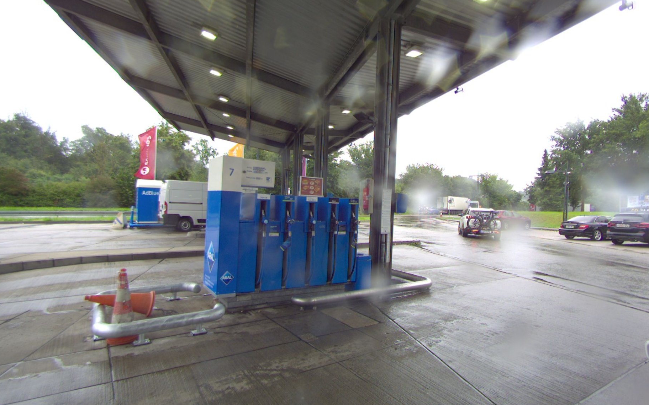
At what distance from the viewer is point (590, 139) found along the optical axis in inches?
1995

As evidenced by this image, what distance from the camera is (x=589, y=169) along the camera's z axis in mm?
44480

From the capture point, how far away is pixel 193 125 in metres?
23.0

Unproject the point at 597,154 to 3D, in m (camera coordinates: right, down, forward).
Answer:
(35.30, -5.98, 45.62)

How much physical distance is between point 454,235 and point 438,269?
1029 centimetres

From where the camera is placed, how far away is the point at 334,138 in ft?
71.5

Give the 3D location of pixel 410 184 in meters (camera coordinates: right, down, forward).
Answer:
(18.47, -3.81, 75.76)

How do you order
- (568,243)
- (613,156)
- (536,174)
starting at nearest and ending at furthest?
1. (568,243)
2. (536,174)
3. (613,156)

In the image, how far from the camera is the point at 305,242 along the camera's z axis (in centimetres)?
545

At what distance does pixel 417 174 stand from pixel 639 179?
35937mm

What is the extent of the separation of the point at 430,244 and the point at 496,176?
7336 cm

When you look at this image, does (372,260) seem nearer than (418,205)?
Yes

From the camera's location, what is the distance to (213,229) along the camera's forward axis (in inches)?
181

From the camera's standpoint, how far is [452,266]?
8243 mm

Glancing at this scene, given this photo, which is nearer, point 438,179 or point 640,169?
point 640,169

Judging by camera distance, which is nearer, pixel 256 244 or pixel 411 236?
pixel 256 244

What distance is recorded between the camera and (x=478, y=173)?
79.4 m

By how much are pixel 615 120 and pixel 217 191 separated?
56.2 m

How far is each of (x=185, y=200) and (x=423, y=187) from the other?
63.3 meters

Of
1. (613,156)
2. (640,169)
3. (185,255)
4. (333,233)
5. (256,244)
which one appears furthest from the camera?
(613,156)

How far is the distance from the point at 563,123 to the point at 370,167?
177 ft

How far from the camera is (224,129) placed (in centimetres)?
2135

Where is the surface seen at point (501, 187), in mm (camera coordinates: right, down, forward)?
(38861, -3311, 77409)
